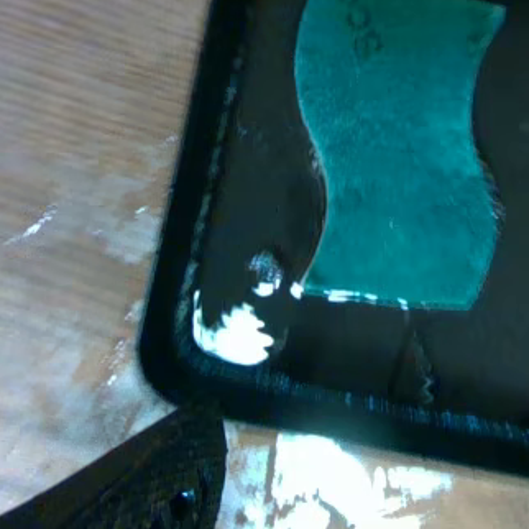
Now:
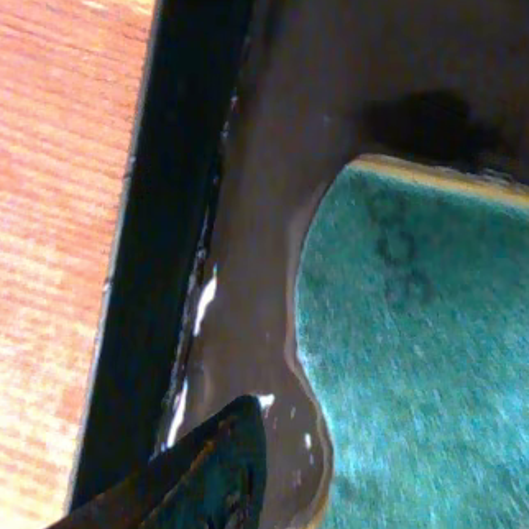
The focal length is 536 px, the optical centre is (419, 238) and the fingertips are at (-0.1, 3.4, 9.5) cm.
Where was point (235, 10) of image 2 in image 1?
out of view
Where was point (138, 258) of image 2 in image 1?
[207, 52]
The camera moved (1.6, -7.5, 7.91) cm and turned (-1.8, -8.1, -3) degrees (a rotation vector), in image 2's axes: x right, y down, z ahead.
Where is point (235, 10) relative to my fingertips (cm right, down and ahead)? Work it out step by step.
Same point in image 1: out of view, so can't triangulate
Depth by eye ~ 11.3 cm
Right of the camera = (x - centre x) * depth / focal length = (235 - 419) * 11.3 / 536 = -3.9 cm
Down from the camera = (y - centre y) * depth / focal length = (10 - 238) * 11.3 / 536 = -4.8 cm
From the fingertips = (right, down, depth) - fingertips = (-3.9, -4.8, 11.3) - (-0.1, 3.4, 9.5) = (-3.8, -8.2, 1.8) cm
Is that point where the fingertips would close? no
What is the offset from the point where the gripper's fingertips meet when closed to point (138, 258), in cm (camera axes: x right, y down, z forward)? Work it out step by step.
Same point in image 1: (207, 52)
Lens distortion: small
With the camera's turn undone = (207, 52) rotated by (1.8, 8.1, 3) degrees = (299, 33)
Disparity in y = 33 - 258 = -225 px
Pixels from centre = 33 - 238 = -205 px
Depth = (focal length * move down - pixels from centre * move ahead) / disparity = (536 * (-7.5) - (-205) * 7.91) / (-225) = (-4020 - (-1621.55)) / (-225) = -2398.45 / (-225) = 10.7 cm
Right of the camera = (x - centre x) * depth / focal length = (138 - 419) * 10.7 / 536 = -5.6 cm
Down from the camera = (y - centre y) * depth / focal length = (258 - 238) * 10.7 / 536 = 0.4 cm
From the fingertips = (right, down, depth) - fingertips = (-5.6, 0.4, 10.7) - (-0.1, 3.4, 9.5) = (-5.5, -3.0, 1.2) cm
Is that point where the fingertips would close? no
